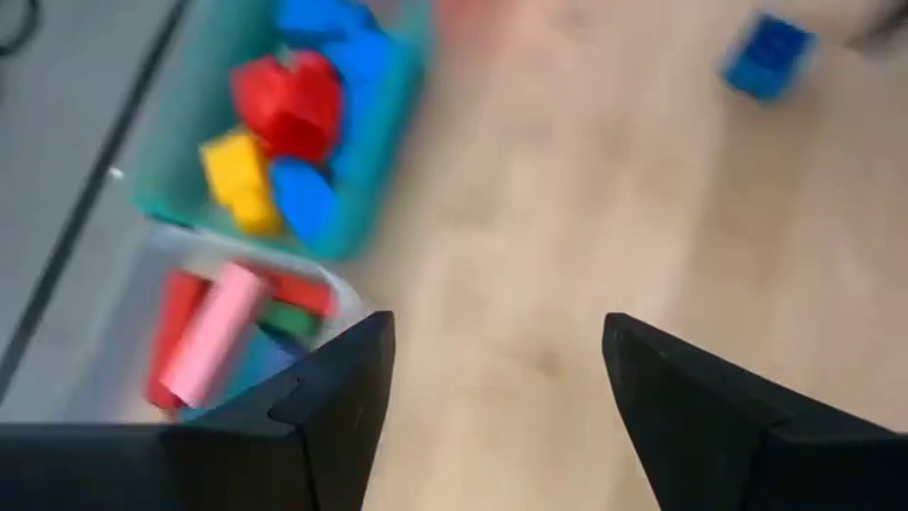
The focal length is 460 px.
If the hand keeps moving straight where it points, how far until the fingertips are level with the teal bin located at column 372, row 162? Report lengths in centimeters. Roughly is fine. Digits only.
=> 16
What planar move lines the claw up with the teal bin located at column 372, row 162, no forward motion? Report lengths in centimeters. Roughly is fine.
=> 6 to the left, 2 up
